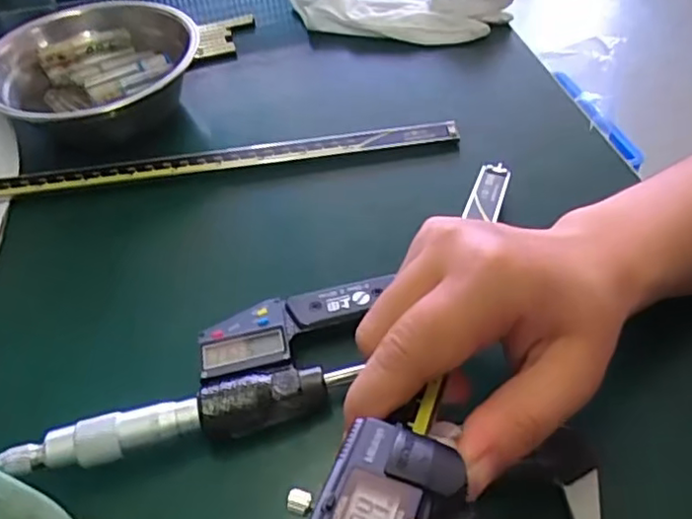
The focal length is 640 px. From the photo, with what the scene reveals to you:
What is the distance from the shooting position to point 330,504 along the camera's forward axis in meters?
0.168

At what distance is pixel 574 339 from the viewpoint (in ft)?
0.674

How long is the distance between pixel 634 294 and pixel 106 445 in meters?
0.212

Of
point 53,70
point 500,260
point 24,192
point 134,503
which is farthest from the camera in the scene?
point 53,70

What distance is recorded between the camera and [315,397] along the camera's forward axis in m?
0.276

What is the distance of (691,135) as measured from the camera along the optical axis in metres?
1.660

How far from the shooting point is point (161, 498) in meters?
0.270

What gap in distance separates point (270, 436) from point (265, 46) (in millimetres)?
314

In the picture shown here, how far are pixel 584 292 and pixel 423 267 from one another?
0.184ft

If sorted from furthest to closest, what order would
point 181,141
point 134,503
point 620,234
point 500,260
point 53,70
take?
point 181,141 > point 53,70 > point 134,503 > point 620,234 > point 500,260

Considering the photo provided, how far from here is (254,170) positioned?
386mm

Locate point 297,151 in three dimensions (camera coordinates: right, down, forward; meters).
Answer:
(-0.028, -0.066, 0.384)

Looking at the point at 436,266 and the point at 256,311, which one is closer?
the point at 436,266

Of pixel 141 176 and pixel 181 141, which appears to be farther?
pixel 181 141

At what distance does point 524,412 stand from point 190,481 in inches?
5.84

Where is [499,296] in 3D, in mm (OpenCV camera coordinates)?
(48, 11, 195)

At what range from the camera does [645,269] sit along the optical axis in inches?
9.36

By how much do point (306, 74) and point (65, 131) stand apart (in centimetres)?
16.7

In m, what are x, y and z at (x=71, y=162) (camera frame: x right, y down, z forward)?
(-0.165, -0.060, 0.402)

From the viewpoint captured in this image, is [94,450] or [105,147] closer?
[94,450]

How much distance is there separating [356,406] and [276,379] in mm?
79

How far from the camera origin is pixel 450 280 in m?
0.201

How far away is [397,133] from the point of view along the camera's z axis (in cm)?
38.9
